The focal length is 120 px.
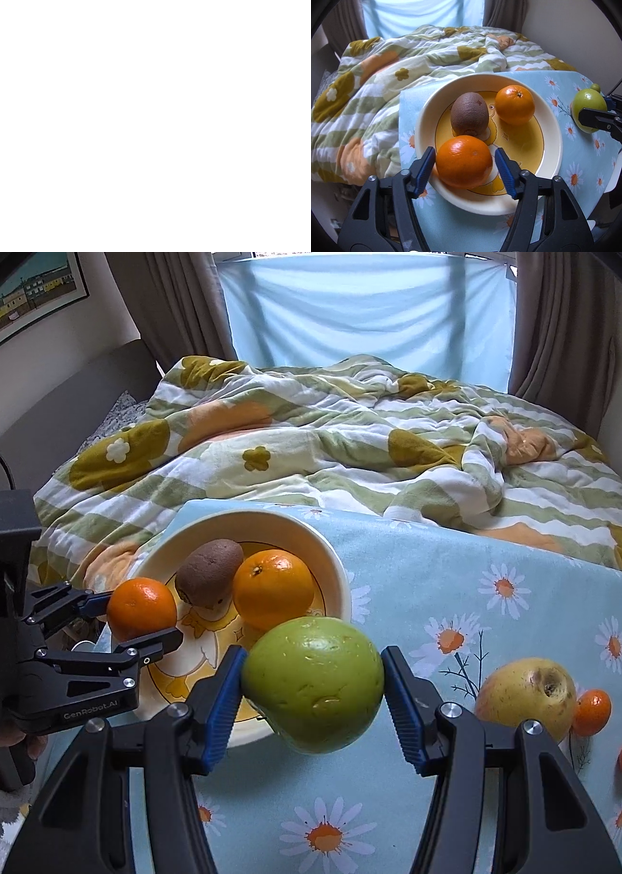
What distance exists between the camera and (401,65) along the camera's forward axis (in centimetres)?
47.0

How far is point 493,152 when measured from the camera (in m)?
0.151

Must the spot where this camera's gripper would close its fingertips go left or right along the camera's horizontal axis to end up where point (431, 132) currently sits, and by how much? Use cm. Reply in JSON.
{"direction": "left", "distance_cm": 4.4}

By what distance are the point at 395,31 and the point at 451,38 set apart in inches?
28.70

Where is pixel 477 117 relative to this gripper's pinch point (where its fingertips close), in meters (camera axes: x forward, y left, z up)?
(0.007, -0.014, 0.036)

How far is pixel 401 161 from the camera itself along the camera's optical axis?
14.1cm

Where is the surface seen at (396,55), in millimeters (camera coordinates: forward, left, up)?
(530, 396, 362)

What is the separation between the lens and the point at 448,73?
48.9 centimetres

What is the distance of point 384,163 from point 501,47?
87.1cm

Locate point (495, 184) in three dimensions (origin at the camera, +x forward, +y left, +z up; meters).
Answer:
(0.128, -0.036, -0.081)

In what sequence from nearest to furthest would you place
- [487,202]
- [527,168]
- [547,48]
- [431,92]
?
[487,202], [527,168], [431,92], [547,48]

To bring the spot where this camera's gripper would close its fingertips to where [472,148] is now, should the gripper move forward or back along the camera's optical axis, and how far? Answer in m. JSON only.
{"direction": "back", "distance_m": 0.026}

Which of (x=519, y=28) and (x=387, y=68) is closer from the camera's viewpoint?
(x=387, y=68)

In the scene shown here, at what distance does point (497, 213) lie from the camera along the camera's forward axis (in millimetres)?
87

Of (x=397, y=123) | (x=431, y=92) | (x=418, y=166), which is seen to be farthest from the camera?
(x=397, y=123)

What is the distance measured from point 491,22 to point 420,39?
2.939 ft

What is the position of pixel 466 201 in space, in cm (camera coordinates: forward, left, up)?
(9.8, -0.1, -8.2)

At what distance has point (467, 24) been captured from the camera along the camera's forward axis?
3.554 feet

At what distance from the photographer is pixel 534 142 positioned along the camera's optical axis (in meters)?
0.156

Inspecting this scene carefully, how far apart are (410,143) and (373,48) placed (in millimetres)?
728

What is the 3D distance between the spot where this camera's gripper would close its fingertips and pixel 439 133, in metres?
0.048

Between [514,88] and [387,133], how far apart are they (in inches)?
14.32

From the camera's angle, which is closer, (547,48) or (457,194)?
(457,194)

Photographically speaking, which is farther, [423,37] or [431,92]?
[423,37]

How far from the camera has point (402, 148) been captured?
6.00 inches

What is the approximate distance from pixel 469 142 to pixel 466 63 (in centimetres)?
54.0

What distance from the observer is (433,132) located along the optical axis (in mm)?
154
